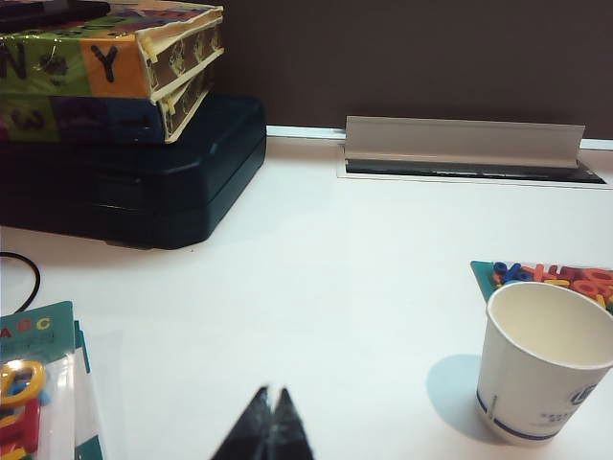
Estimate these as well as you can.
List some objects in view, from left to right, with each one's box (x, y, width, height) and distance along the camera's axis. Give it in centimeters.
1. black plastic object: [0, 95, 266, 154], 42.0 cm
2. colorful alphabet box: [0, 1, 223, 100], 38.8 cm
3. colorful alphabet box: [0, 66, 213, 78], 42.7 cm
4. colorful plastic letter pack: [0, 302, 103, 158], 25.4 cm
5. colorful plastic letter pack: [471, 261, 142, 53], 40.8 cm
6. white paper cup: [477, 282, 136, 164], 29.7 cm

